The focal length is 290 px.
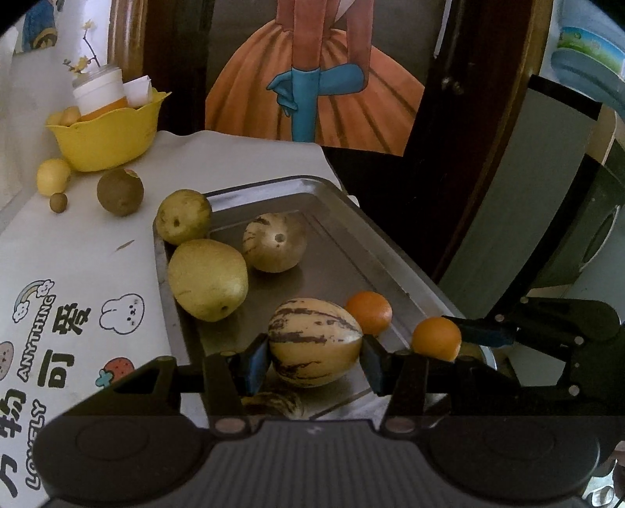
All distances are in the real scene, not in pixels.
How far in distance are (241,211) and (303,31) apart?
22.56 inches

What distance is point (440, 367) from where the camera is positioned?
9.7cm

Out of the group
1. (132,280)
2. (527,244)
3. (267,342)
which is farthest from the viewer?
(527,244)

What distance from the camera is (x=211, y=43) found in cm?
50.4

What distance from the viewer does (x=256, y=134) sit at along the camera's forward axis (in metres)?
0.71

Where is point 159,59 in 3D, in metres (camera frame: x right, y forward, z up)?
(-0.332, 0.427, 0.451)

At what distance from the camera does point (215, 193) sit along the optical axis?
0.30 m

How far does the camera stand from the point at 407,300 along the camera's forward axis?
0.761 ft

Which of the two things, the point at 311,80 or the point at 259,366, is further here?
the point at 311,80

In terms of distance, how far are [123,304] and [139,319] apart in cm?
2.3

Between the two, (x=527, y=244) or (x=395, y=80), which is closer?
(x=527, y=244)

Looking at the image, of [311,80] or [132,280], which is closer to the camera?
[132,280]

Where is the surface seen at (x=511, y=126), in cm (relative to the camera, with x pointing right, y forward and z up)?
(49.2, 53.0, 36.1)

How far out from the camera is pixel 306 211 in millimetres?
308

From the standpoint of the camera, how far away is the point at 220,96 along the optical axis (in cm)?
61.3

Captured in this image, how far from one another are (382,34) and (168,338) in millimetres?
809

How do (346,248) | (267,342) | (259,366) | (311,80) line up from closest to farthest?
(259,366) < (267,342) < (346,248) < (311,80)

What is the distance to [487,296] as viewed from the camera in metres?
0.70

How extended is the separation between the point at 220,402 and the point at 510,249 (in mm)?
755

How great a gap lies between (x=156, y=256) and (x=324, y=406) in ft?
0.59

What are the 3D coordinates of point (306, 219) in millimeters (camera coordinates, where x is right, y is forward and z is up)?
(-9, 298, 53)

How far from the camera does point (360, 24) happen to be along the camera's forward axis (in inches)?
20.73

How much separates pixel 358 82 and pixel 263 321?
71.1 centimetres
